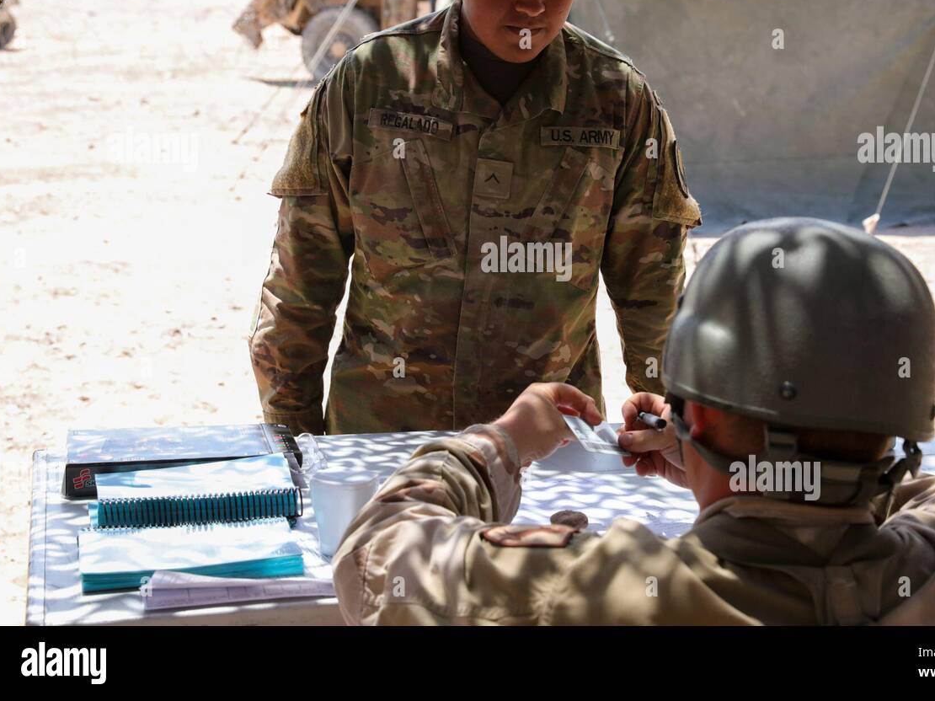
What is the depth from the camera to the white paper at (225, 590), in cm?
197.9
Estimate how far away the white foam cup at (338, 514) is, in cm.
211.1
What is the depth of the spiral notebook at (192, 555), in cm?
207.8
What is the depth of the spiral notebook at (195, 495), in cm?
227.9
